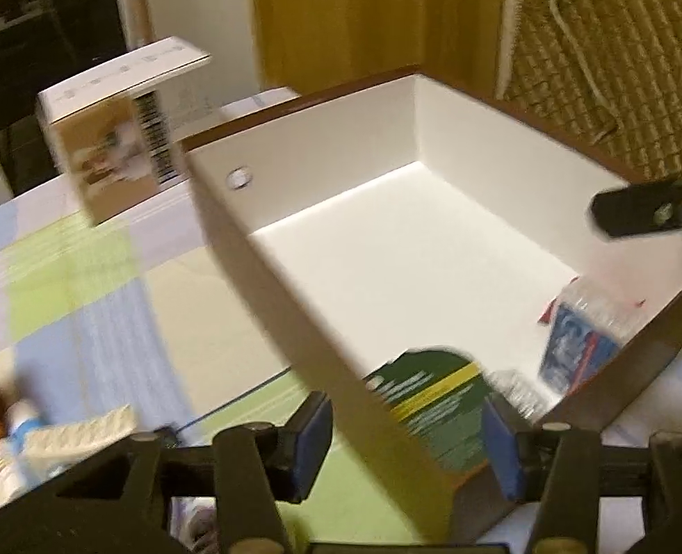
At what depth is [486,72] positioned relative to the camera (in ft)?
3.20

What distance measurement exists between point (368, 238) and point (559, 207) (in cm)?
17.3

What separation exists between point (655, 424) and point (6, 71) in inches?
77.72

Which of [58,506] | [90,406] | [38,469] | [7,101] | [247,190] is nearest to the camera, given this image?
[58,506]

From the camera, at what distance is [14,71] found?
4.762 feet

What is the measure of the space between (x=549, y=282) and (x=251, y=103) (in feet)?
1.66

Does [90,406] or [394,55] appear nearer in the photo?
[90,406]

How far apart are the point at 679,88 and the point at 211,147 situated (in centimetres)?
63.0

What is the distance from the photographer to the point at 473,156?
47.1 centimetres

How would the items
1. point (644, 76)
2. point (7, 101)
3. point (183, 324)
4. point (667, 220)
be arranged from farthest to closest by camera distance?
point (7, 101)
point (644, 76)
point (183, 324)
point (667, 220)

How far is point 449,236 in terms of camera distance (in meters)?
0.47

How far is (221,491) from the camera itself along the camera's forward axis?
0.256 feet

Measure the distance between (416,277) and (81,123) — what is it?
36.7cm

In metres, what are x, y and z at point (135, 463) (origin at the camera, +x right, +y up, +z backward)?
(-0.038, -0.033, -0.085)

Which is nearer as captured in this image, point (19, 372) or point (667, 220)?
point (667, 220)

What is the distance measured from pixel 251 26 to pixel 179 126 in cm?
25.1

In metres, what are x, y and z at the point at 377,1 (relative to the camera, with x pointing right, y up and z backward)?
(0.048, 0.442, -0.751)

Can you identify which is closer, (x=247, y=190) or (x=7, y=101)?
(x=247, y=190)

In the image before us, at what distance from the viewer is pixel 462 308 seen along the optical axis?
40.3 centimetres

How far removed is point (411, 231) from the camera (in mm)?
477

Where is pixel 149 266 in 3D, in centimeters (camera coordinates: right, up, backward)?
(-18.6, 1.0, -47.7)

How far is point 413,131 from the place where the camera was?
20.75 inches

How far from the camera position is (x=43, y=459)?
0.28 metres
